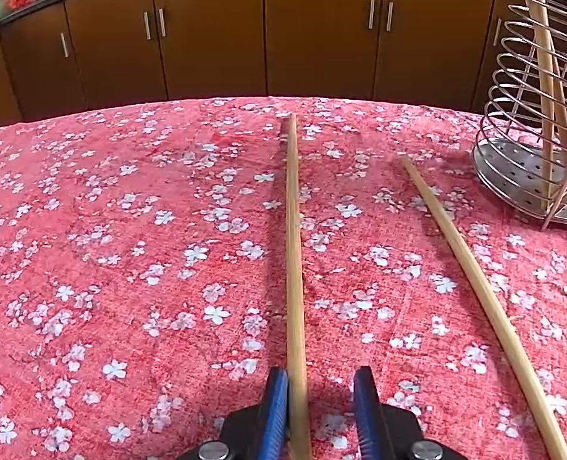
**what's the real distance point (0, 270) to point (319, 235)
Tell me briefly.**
The distance from point (0, 270) to point (319, 235) is 18.0 cm.

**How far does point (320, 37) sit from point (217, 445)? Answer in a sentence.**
A string stretched from point (217, 445) to point (320, 37) would measure 129.7 cm.

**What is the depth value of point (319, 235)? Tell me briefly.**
In camera coordinates, point (319, 235) has a depth of 18.0 cm.

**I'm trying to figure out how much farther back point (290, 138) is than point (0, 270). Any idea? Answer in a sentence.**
Point (290, 138) is more remote from the camera than point (0, 270) by 6.9 cm.

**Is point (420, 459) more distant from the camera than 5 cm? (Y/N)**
Y

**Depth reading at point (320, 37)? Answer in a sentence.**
The distance from the camera to point (320, 37) comes out to 116.0 cm.

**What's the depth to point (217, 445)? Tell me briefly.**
The depth at point (217, 445) is 7.2 cm.

